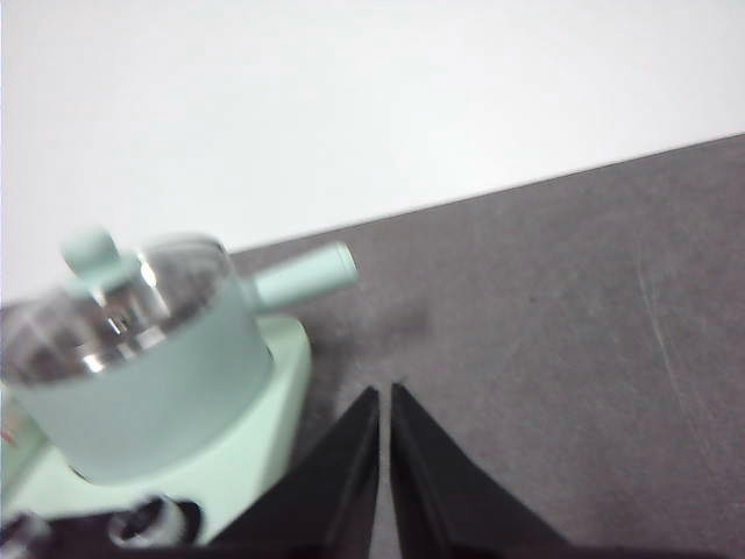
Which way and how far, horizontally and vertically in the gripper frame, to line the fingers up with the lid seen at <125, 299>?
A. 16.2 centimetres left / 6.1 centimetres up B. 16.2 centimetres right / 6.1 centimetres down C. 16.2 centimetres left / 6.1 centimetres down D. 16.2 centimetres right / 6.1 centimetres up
C. 16.2 centimetres left / 6.1 centimetres down
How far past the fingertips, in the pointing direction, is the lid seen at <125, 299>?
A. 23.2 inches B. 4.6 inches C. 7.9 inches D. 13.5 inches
C. 7.9 inches
